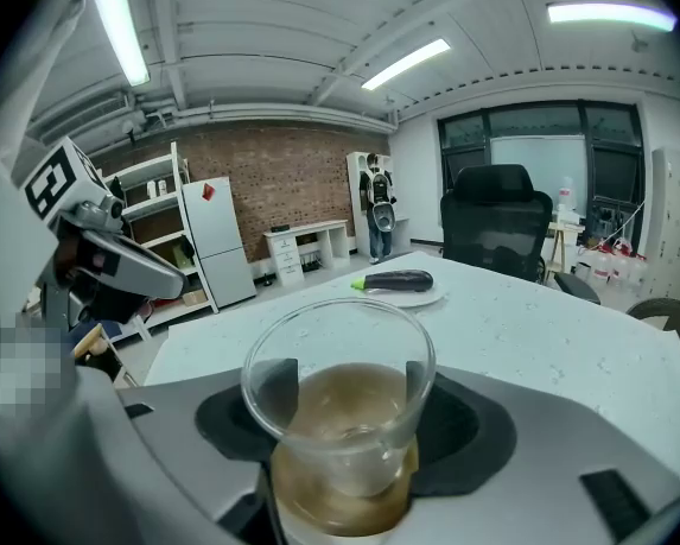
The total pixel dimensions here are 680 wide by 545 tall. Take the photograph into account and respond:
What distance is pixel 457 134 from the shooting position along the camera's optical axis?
252.0cm

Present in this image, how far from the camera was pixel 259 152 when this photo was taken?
2333mm

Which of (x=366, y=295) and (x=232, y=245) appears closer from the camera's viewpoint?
(x=366, y=295)

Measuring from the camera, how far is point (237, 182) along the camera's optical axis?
2.297 m

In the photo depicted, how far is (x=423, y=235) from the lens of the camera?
3.508 meters

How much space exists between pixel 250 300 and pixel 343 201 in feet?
7.818

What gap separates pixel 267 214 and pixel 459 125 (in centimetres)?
385.4

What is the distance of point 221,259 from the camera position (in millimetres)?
1919

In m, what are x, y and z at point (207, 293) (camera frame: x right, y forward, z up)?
(-1.571, 1.871, -0.247)

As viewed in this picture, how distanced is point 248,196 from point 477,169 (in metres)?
2.763

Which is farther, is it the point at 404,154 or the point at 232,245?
the point at 404,154

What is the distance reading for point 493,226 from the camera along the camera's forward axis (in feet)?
2.025

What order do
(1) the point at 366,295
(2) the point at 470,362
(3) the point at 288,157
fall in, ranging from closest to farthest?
(2) the point at 470,362 → (1) the point at 366,295 → (3) the point at 288,157

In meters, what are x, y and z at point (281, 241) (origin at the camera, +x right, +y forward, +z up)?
(-0.780, 2.346, 0.413)

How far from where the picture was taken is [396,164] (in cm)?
350.2

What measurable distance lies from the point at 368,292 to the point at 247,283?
85.81 inches

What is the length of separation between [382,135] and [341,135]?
113.8cm

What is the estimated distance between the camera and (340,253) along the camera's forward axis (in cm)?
301.4

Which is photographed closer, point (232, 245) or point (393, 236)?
point (232, 245)

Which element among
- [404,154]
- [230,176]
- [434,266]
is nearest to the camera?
[434,266]

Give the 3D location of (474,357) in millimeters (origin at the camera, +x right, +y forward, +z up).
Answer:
(159, 170, -103)

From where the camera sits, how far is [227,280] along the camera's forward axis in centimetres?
200.7

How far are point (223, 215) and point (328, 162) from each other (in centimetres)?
207.1
